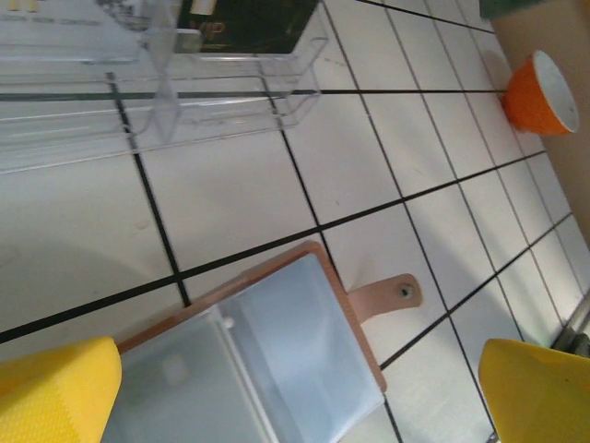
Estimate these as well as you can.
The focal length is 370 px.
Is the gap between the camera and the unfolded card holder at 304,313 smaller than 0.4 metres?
Yes.
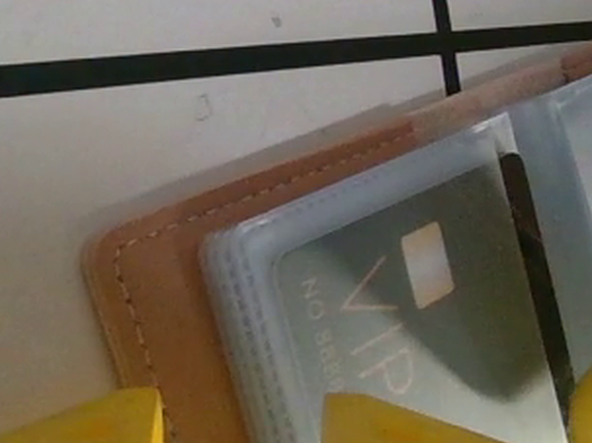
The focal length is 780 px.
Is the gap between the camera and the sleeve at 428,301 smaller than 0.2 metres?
Yes.
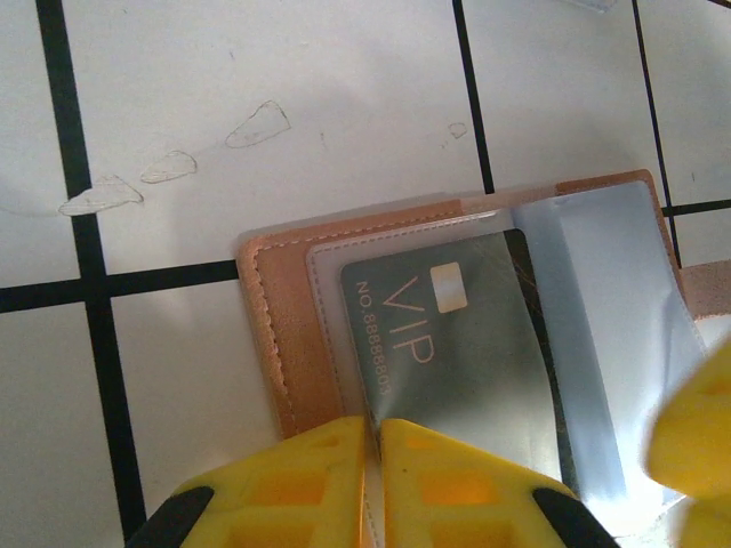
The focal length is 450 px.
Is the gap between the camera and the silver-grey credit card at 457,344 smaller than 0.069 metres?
No.
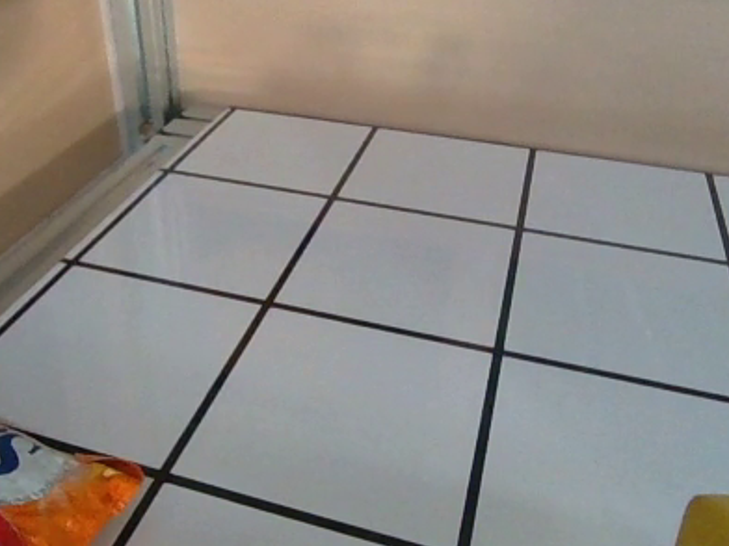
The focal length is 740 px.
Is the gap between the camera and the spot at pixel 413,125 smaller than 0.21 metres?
No.
